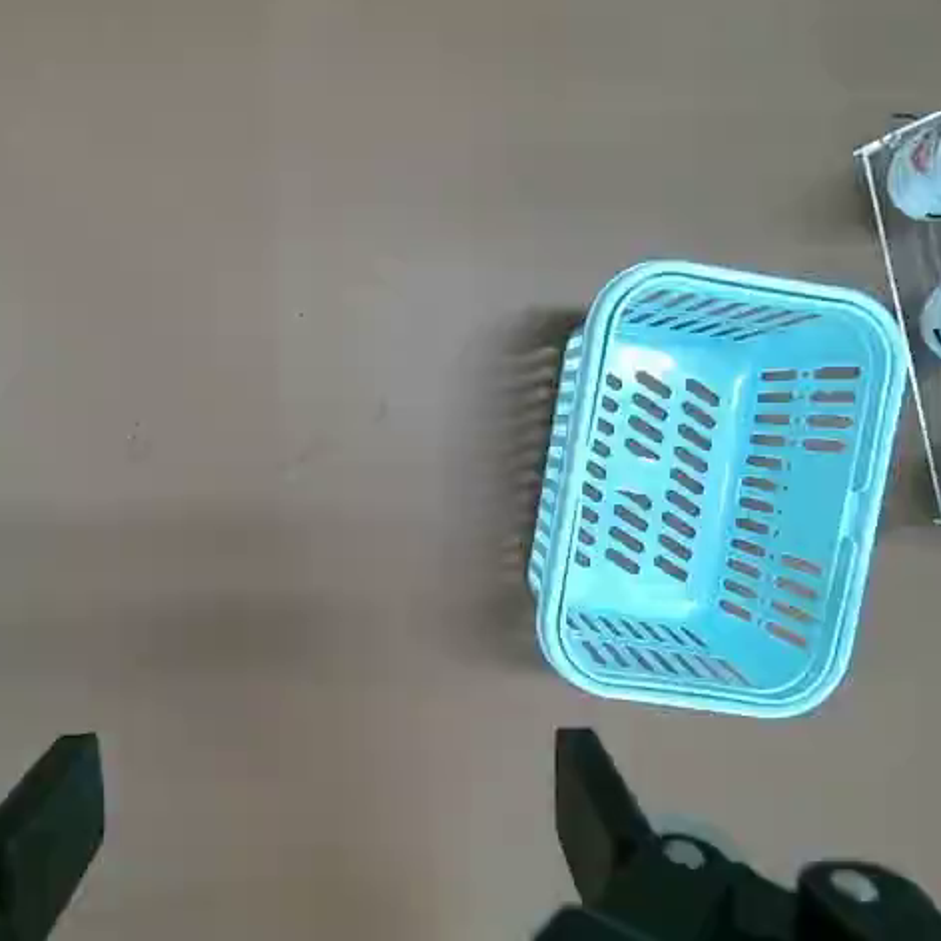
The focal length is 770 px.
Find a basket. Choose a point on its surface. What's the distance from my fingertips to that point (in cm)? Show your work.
Where the fingertips would meet: at (335, 736), depth ~ 15.6 cm
Basket: at (730, 401), depth ~ 61.5 cm
Forward = object depth - fingertip depth = 61.5 - 15.6 = 45.9 cm
Right of the fingertips ~ 29.1 cm
Down from the fingertips ~ -10.6 cm
Total distance = sqrt(forward**2 + right**2 + down**2) = sqrt(45.9**2 + 29.1**2 + (-10.6)**2) = 55.4 cm
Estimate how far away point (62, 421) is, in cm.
60.9
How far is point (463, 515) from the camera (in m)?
0.623
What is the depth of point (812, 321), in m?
0.495
